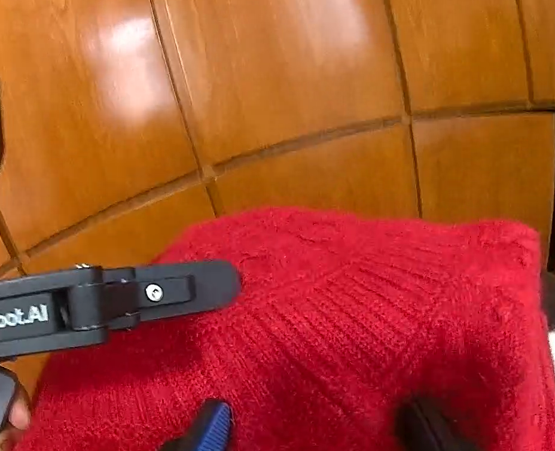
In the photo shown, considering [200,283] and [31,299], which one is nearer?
[31,299]

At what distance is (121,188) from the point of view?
1.822ft

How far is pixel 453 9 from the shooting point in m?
0.62

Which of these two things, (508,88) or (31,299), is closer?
(31,299)

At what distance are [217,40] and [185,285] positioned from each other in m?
0.54

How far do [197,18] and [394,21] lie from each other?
1.162ft

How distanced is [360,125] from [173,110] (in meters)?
0.33

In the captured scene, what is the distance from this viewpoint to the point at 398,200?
2.336 ft

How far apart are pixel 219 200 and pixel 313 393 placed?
523mm

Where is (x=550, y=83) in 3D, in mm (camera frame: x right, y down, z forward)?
(688, -430, 726)

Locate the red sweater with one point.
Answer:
[357,369]

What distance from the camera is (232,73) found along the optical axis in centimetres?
56.5

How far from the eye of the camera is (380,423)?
96 millimetres

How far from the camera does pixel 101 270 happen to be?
0.314ft

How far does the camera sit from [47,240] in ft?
1.75

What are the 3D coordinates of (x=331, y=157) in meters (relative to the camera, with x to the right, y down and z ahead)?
(0.094, -0.125, 0.651)

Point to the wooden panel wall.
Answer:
[268, 40]

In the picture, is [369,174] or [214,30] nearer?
[214,30]

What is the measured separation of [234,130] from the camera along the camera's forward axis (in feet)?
1.94
